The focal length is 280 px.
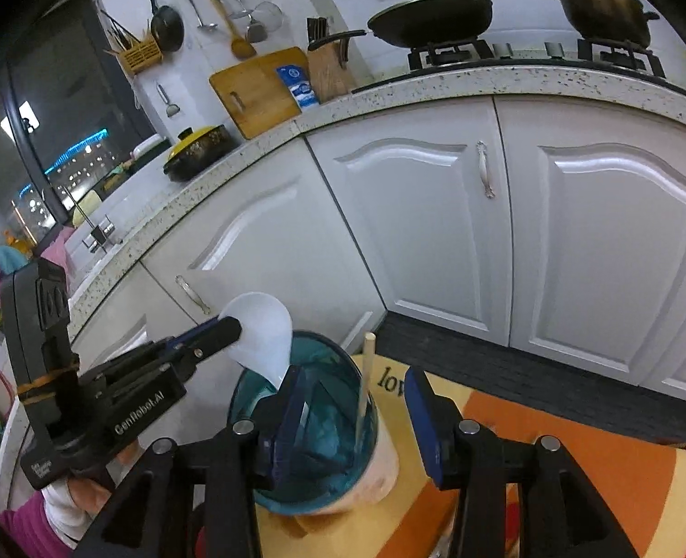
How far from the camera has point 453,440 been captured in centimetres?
6.8

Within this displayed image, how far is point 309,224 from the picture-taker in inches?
27.50

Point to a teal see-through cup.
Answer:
(312,430)

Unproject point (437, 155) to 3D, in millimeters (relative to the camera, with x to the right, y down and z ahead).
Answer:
(170, -229, 459)

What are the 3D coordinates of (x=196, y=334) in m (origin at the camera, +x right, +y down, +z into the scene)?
(-0.096, 0.034, 0.163)

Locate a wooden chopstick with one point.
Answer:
(369, 357)

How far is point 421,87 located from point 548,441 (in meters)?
0.47

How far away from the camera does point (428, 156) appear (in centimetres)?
47.2

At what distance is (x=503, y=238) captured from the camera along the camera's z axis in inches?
19.19

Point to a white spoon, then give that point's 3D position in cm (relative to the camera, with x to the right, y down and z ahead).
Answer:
(262,339), at (-5.9, 4.3, 19.5)

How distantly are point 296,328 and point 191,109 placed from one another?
933 millimetres

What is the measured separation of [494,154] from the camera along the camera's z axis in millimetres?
382

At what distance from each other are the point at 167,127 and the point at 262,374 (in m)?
1.07

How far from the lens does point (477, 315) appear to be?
703 millimetres

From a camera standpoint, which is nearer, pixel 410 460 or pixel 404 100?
pixel 410 460

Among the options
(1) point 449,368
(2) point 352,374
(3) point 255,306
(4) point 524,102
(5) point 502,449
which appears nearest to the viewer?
(5) point 502,449

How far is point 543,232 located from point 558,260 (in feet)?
0.23

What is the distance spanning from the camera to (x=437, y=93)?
34.8 centimetres

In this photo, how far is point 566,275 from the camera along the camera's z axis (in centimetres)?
42.7

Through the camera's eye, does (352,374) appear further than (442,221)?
No
